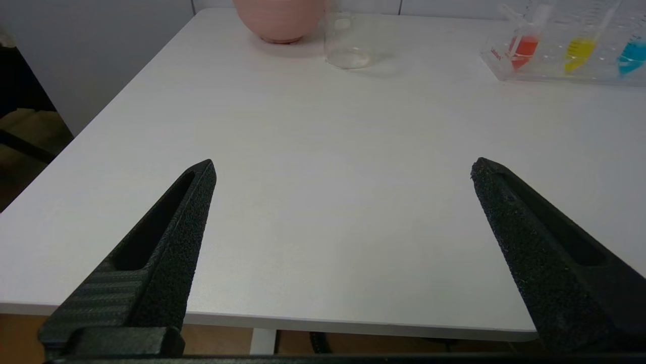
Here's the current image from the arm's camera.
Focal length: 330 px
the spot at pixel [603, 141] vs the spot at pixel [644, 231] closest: The spot at pixel [644, 231].
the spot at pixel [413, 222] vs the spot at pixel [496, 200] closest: The spot at pixel [496, 200].
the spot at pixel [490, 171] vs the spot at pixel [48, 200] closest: The spot at pixel [490, 171].
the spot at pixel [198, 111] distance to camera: 374 millimetres.
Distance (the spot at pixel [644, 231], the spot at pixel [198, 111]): 435 millimetres.
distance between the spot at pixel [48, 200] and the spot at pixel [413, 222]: 310 millimetres.
